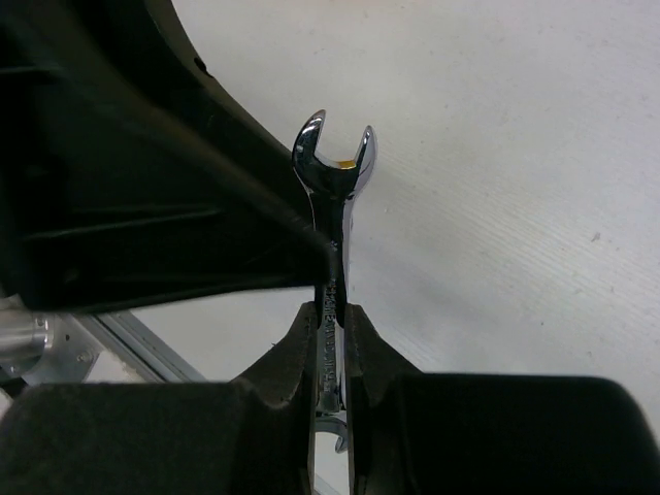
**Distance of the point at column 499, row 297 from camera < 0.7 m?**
Yes

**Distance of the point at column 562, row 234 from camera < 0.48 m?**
Yes

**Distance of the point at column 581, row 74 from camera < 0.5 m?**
Yes

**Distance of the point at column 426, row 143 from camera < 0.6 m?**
Yes

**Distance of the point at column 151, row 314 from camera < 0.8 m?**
Yes

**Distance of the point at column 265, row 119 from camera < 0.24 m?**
No

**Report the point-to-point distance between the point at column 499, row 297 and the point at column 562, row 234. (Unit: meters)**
0.059

